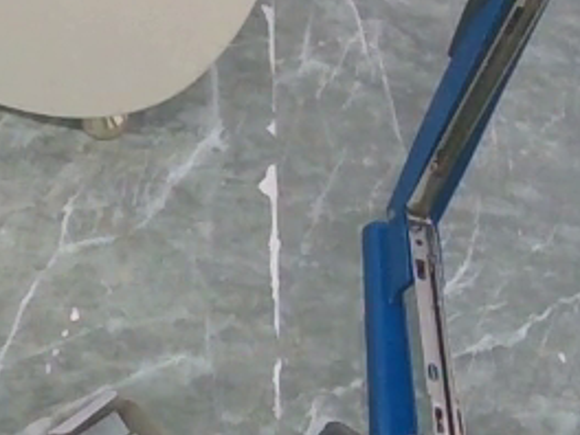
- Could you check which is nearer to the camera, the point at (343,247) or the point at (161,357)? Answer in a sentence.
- The point at (161,357) is in front.
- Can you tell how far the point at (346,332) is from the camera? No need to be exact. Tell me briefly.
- About 488 mm.
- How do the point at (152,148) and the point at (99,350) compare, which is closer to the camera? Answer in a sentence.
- It's the point at (99,350).
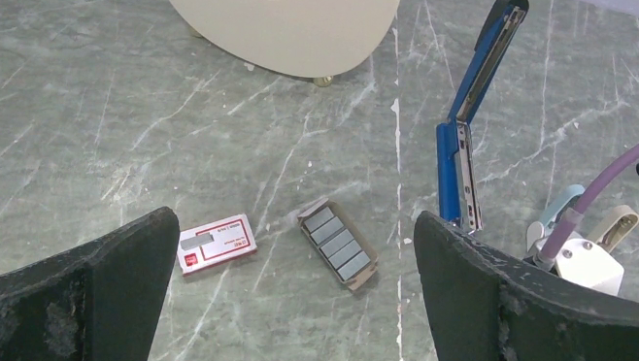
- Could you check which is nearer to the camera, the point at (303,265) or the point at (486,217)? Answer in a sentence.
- The point at (303,265) is in front.
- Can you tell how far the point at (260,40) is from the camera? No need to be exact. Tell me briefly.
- About 422 mm.
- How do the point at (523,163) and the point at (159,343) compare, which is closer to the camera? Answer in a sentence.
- It's the point at (159,343).
